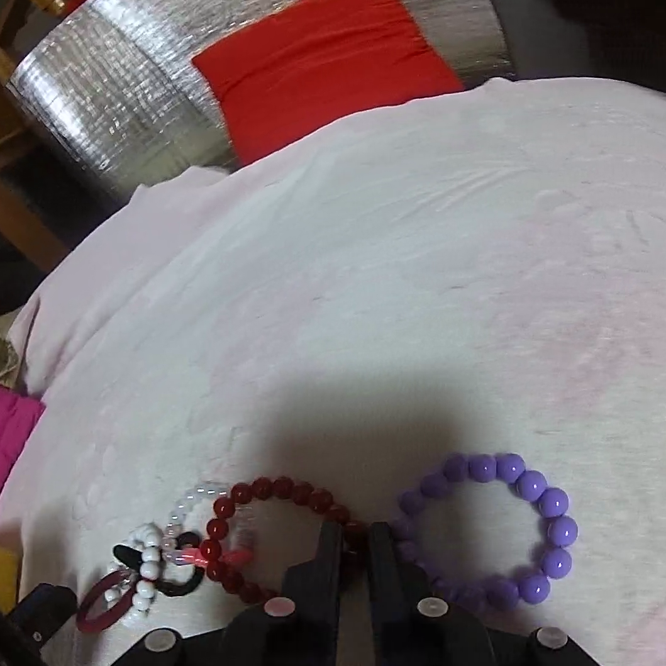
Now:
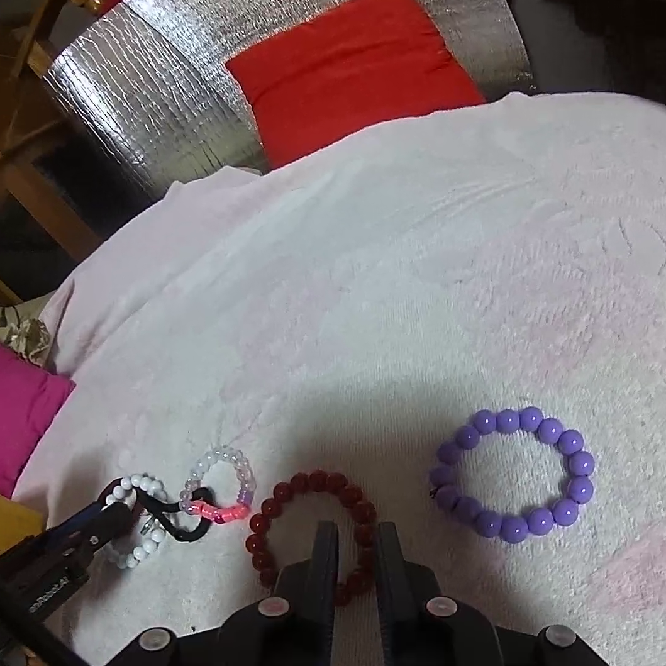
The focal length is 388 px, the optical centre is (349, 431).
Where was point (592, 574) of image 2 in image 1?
[626, 639]
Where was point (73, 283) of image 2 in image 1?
[39, 298]
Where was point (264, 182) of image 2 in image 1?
[232, 180]
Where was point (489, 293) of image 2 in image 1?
[494, 300]
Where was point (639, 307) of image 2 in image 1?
[664, 315]
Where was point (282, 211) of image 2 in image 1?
[251, 211]
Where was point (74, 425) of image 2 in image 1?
[44, 453]
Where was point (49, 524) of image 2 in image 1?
[25, 563]
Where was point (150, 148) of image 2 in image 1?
[116, 152]
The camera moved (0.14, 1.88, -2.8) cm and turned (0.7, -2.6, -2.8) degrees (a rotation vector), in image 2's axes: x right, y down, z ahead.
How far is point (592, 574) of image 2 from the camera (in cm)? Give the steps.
In image 1: (626, 639)
Lens distortion: too large to triangulate
Depth ~ 10.4 cm
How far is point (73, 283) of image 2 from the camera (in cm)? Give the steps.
In image 1: (39, 298)
Lens distortion: too large to triangulate
Depth ~ 50.3 cm
